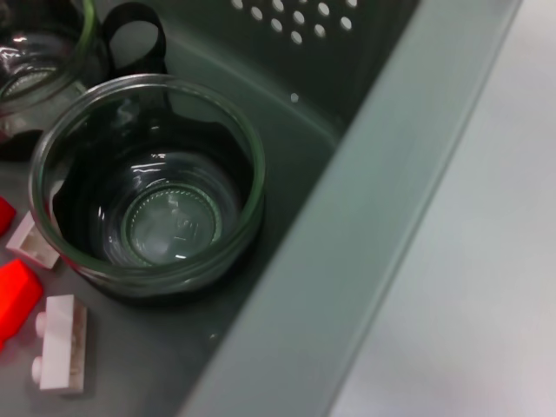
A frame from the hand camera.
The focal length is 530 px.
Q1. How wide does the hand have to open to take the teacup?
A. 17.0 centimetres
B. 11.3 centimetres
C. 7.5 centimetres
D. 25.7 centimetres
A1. C

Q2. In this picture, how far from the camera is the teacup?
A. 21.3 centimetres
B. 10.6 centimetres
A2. A

